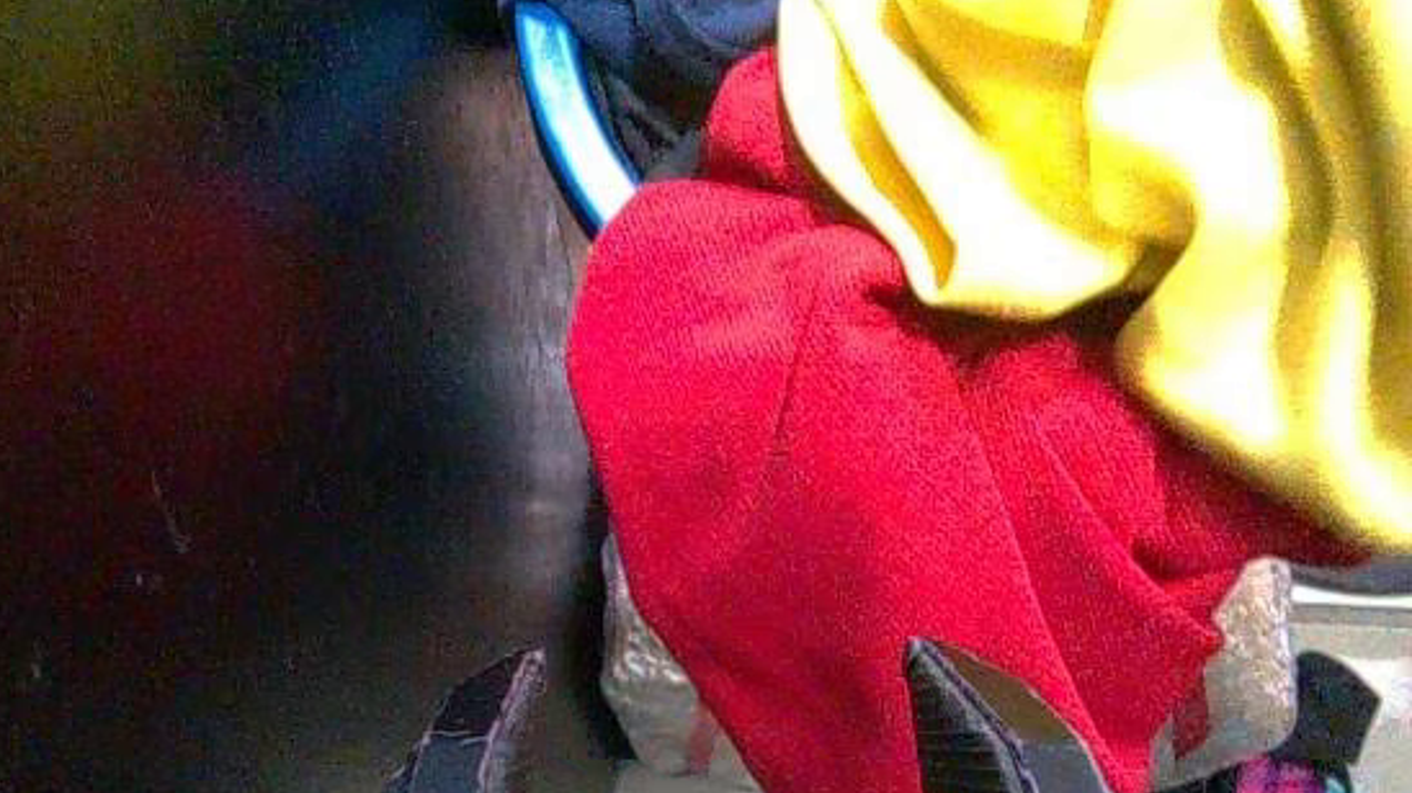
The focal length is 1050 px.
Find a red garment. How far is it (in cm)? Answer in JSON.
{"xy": [849, 469], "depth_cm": 17.5}
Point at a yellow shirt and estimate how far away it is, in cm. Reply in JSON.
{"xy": [1070, 122], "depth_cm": 16.5}
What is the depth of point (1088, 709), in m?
0.183
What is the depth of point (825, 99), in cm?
19.3
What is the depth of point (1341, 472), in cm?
14.0
